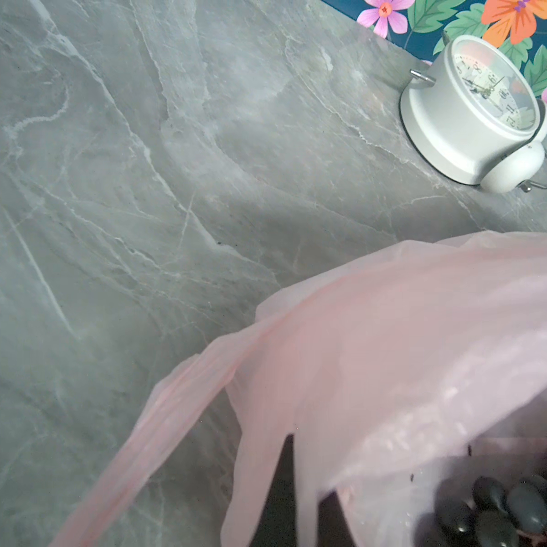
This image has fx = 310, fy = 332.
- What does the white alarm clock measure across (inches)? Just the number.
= 5
